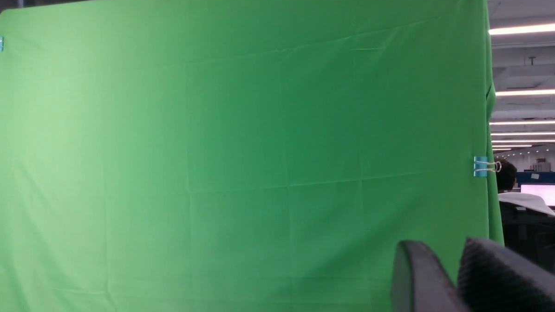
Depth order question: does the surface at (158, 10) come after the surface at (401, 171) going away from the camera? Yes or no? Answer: yes
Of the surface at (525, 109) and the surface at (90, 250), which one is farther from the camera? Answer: the surface at (525, 109)
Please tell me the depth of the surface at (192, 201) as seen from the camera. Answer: 692 mm
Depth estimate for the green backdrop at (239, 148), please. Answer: 677 mm
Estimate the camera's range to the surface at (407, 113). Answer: 622 mm
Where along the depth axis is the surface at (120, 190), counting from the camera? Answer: 720 mm
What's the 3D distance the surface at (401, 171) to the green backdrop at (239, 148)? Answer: 253 mm
